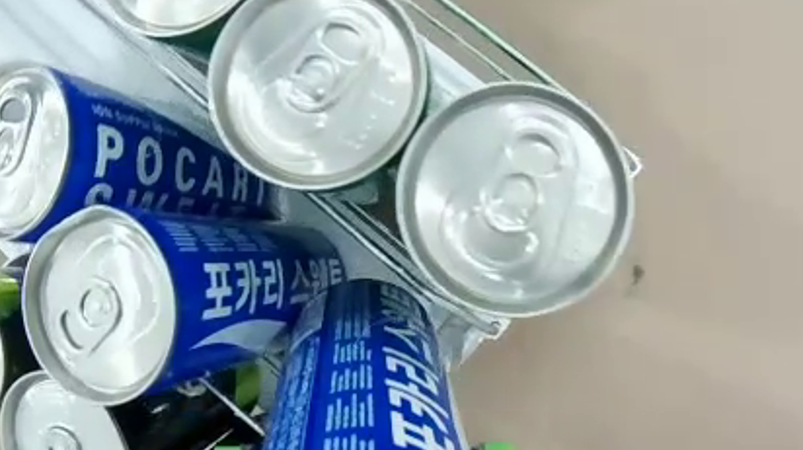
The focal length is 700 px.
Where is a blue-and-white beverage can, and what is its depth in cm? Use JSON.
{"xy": [141, 302], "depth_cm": 16.5}
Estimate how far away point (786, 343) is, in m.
0.270
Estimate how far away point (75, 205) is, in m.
0.178
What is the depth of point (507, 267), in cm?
15.3
